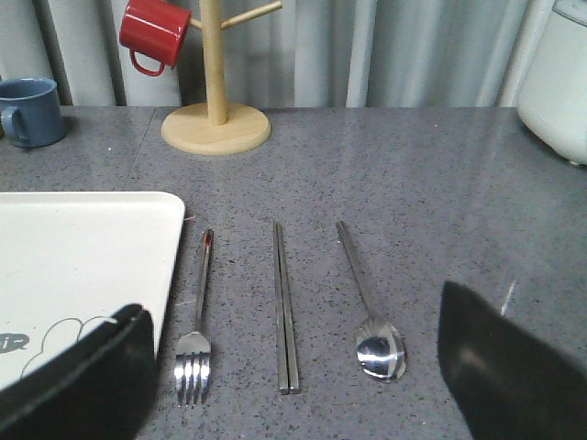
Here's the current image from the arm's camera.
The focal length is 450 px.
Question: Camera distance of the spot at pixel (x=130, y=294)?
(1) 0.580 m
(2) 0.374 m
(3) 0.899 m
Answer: 2

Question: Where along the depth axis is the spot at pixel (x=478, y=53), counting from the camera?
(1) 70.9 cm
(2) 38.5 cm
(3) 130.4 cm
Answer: 1

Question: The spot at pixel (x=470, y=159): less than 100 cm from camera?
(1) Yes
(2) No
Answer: 1

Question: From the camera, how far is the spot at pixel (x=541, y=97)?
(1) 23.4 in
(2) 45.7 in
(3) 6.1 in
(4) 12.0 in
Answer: 1

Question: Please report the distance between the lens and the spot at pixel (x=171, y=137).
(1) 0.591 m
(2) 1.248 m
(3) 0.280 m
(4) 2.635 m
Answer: 1

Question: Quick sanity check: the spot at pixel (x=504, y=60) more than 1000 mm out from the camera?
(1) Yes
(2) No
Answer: 2

